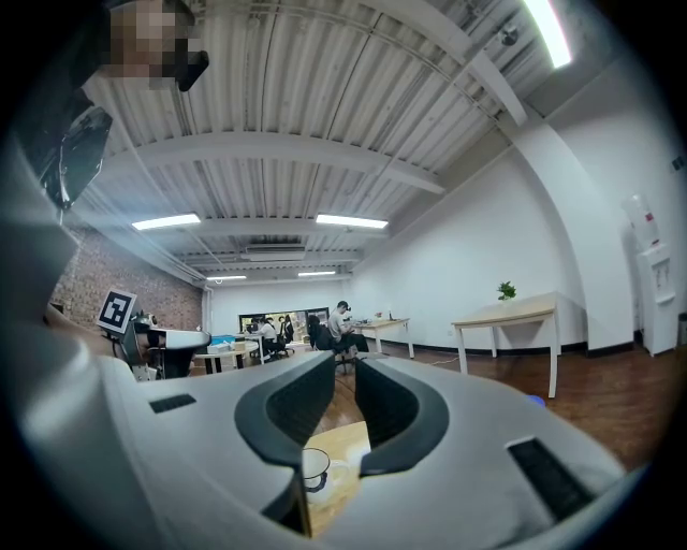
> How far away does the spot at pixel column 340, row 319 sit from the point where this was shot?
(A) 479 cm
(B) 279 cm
B
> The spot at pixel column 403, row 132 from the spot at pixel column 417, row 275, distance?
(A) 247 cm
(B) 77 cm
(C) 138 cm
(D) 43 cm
A
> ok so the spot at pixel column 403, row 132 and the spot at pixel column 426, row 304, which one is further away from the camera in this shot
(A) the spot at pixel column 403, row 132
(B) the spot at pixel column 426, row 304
B
